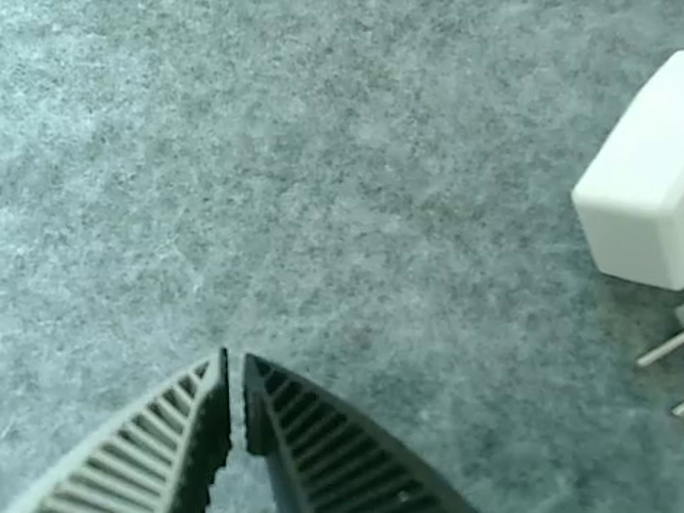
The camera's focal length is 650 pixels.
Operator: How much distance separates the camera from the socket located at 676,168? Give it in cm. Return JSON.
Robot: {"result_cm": 13.9}
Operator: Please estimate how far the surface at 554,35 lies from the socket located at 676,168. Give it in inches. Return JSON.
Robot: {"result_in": 2.5}
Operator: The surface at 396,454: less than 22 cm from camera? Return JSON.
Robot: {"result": true}
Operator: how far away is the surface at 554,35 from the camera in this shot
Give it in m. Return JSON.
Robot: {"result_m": 0.184}
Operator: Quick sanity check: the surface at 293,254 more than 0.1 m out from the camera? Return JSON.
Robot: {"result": true}
